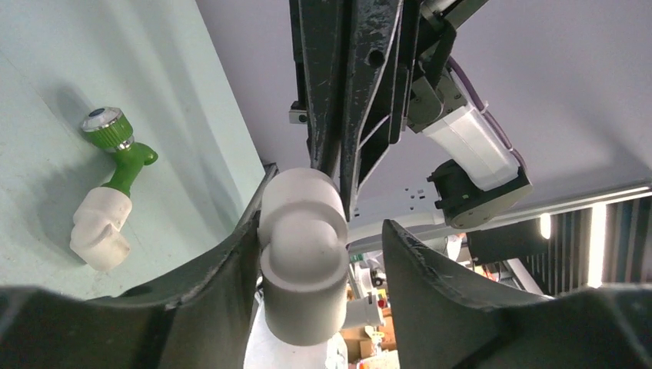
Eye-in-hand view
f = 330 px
**Question:** Suppose the green faucet and the white fitting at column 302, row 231 were aligned directly in front of the lens, one behind the other. Which would be hidden, the white fitting or the green faucet?
**Answer:** The green faucet

**Question:** In a depth map coloured red for near and blue for far, would the green faucet be redder than the white fitting?
**Answer:** No

**Question:** If the white fitting were moved to the other side of the green faucet, which way would it travel in the picture, right or left?
**Answer:** Left

**Question:** Which side of the green faucet, right or left from the camera's view, can a gripper come in from sideways with no risk of bumping the white fitting?
**Answer:** Left

**Question:** Scanning this photo from bottom to top, which of the green faucet or the white fitting do you reach last?
**Answer:** The green faucet

**Question:** Reading the picture as a north-up map, is the white fitting further south than the green faucet?
**Answer:** Yes

